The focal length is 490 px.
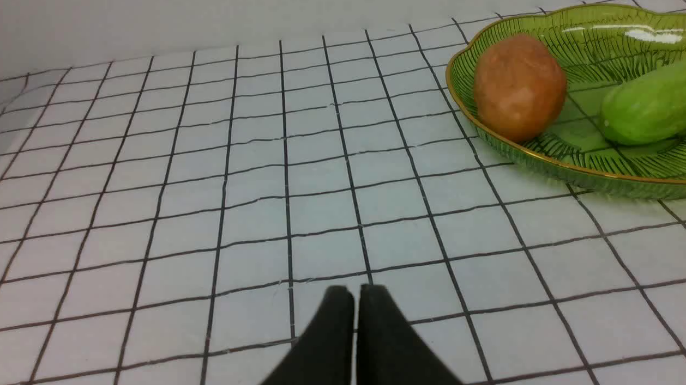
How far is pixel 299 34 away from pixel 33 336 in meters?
0.374

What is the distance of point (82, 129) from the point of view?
1.418ft

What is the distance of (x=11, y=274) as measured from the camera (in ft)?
1.012

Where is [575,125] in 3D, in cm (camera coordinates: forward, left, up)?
(36.6, -17.2, 5.0)

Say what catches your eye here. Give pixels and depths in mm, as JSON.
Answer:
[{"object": "plate", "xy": [539, 161], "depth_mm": 302}]

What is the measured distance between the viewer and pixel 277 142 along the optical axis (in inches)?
15.31

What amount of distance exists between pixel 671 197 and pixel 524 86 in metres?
0.109

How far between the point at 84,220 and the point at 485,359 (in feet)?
0.904

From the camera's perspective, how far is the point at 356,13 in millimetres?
514

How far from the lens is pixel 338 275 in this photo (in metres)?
0.285

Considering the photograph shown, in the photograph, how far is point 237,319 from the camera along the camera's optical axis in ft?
0.881

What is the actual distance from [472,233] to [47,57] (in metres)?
0.470

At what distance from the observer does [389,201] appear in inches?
12.92

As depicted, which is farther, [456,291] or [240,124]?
[240,124]

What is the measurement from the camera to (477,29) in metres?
0.504

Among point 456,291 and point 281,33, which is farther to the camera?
point 281,33

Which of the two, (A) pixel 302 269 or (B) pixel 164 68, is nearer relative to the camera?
(A) pixel 302 269

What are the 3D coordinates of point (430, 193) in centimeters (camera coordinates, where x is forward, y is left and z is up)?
(33.0, -5.9, -0.1)
